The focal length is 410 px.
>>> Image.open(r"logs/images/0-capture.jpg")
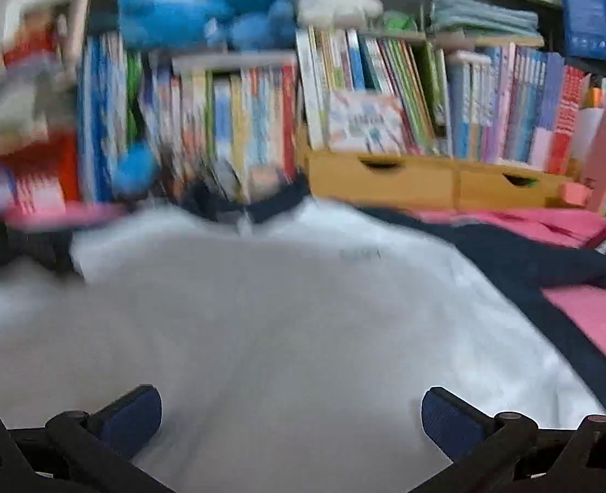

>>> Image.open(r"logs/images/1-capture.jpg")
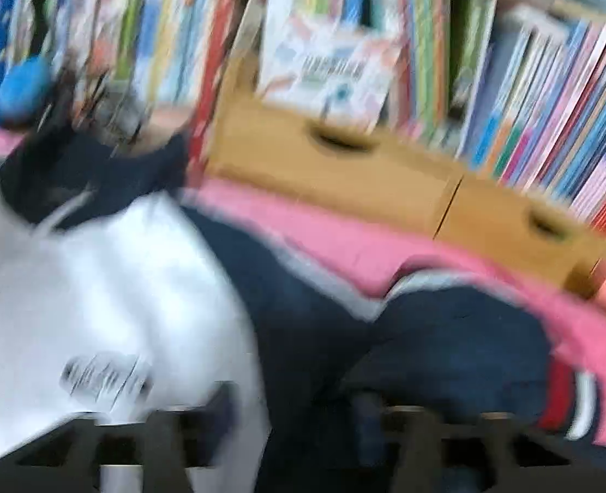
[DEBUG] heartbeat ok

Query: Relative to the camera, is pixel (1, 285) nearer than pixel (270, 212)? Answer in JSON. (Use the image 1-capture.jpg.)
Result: {"result": true}
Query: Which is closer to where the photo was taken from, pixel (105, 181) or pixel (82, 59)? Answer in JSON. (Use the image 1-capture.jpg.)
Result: {"result": "pixel (105, 181)"}
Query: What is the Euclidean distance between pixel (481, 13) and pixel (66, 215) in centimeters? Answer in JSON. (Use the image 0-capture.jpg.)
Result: {"result_cm": 76.9}
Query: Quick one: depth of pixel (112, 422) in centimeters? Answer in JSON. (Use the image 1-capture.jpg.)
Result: {"result_cm": 12.2}
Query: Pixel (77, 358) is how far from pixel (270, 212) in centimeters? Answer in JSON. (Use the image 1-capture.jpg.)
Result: {"result_cm": 23.3}
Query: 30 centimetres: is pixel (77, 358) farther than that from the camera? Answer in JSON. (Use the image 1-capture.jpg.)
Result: {"result": false}
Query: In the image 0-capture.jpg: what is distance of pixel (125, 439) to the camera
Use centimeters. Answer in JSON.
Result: {"result_cm": 9.4}
